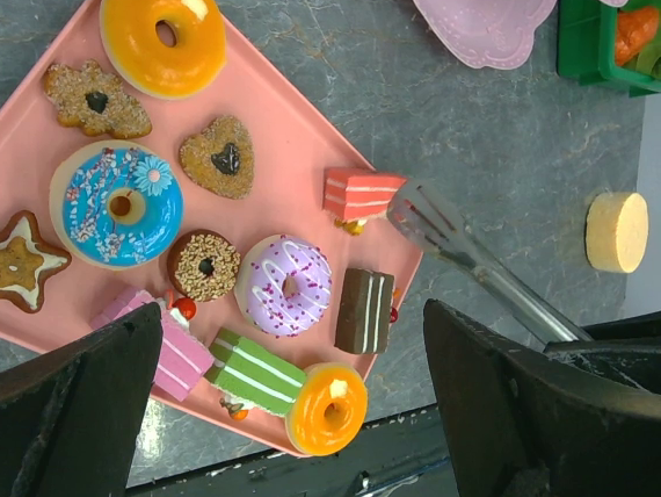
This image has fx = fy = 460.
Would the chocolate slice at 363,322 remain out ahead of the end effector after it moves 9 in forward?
no
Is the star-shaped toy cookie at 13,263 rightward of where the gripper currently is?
no
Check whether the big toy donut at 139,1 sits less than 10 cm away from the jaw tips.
no
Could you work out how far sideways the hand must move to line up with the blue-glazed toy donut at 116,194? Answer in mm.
94 mm to the left or so.
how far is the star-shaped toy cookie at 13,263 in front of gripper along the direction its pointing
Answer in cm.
Estimated 5.8 cm.
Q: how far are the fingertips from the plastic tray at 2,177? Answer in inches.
approx 7.0 in
